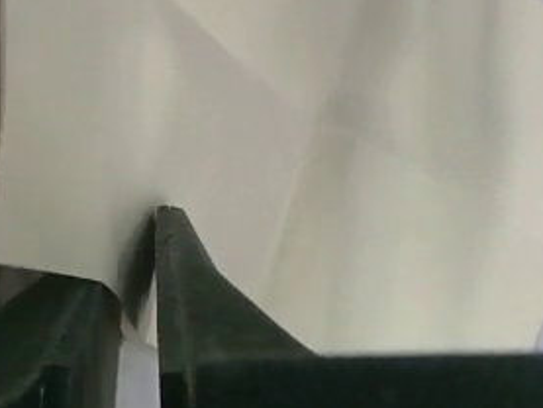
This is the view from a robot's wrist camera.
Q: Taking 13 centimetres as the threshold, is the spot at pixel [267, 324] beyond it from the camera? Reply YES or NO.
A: NO.
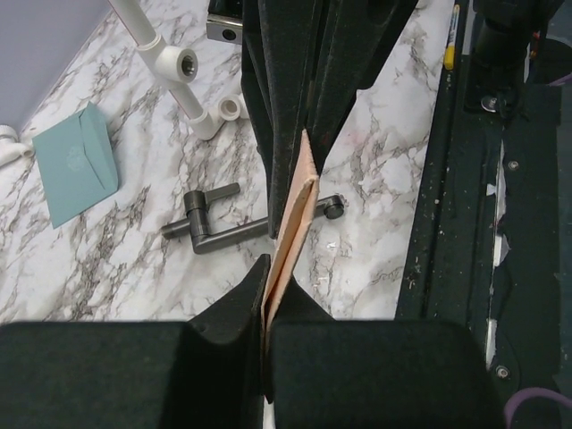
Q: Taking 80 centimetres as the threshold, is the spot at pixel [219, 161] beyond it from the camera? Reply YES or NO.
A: NO.
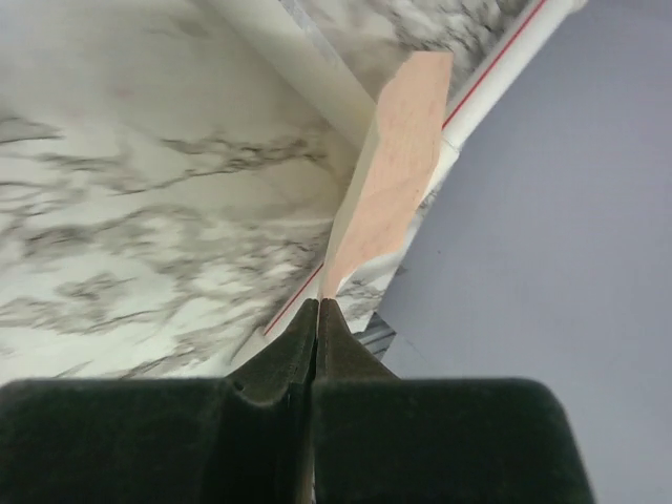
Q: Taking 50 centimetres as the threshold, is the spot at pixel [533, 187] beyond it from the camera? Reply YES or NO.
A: NO.
